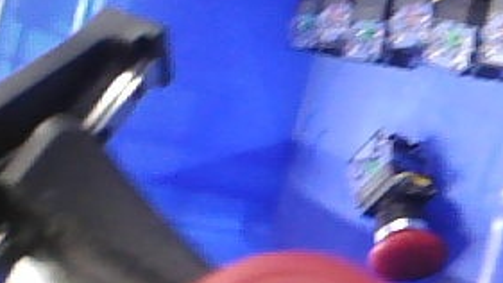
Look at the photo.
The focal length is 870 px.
Operator: Does moving the red-capped button located at (410, 255) to the image centre require decreasing its x-coordinate?
Robot: yes
Operator: Suppose the picture is rotated 270 degrees clockwise. Is the red-capped button located at (410, 255) then in the top or bottom half?
Robot: top
